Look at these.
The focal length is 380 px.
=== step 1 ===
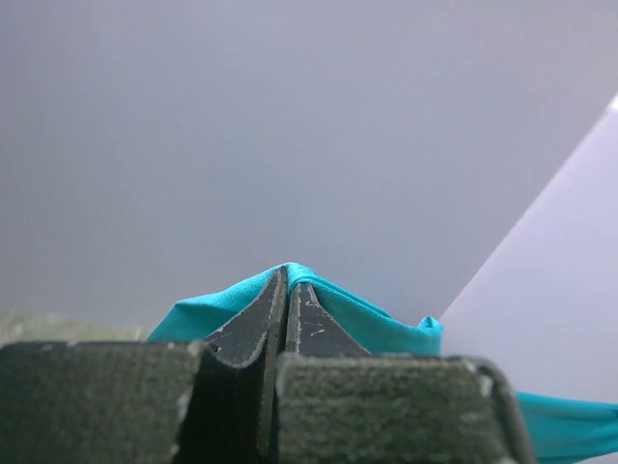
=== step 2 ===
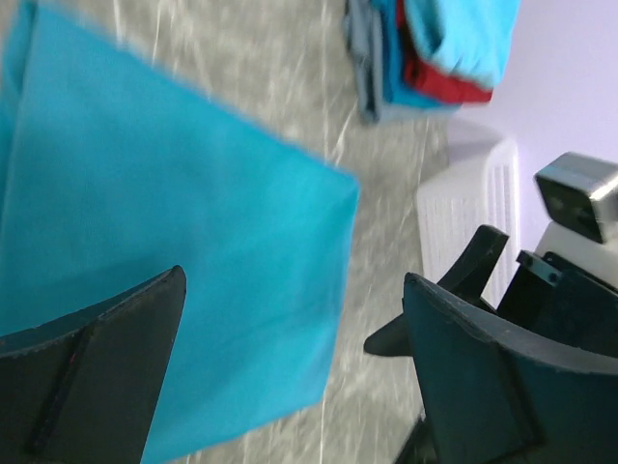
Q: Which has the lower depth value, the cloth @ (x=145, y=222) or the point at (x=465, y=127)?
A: cloth @ (x=145, y=222)
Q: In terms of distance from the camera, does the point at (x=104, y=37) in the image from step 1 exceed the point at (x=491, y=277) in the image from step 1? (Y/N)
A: N
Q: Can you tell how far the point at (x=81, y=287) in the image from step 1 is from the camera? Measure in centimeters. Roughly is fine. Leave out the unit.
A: 73
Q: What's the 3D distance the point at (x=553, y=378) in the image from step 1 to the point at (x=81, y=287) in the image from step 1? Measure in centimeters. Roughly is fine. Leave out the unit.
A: 101
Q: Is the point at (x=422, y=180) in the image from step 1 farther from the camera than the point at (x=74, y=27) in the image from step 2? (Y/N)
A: Y
